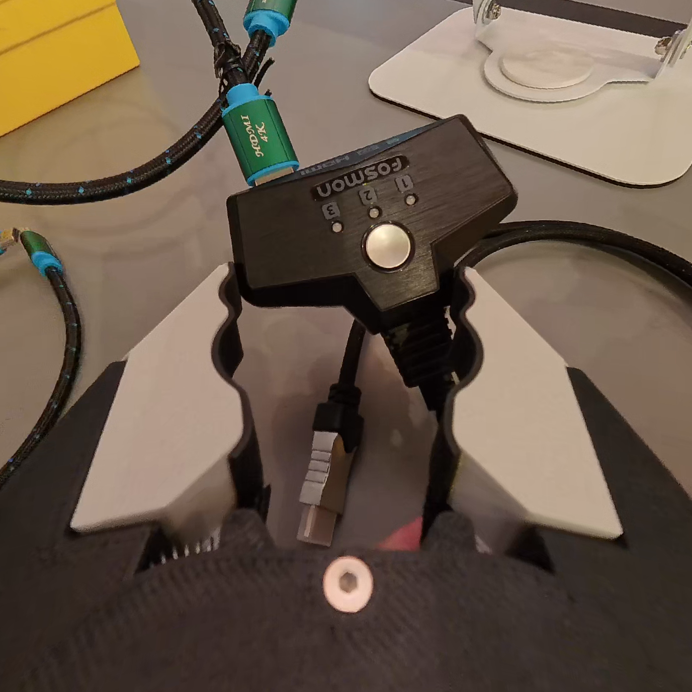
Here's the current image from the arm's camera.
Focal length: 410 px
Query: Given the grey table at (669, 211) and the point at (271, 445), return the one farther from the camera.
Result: The grey table at (669, 211).
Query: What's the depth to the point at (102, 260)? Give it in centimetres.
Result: 24.1 cm.
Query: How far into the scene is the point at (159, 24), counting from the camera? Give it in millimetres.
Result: 403 mm.
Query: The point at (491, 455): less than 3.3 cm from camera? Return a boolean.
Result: False
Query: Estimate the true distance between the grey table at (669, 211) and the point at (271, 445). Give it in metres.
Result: 0.239 m.
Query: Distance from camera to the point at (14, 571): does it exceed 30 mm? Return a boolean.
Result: True
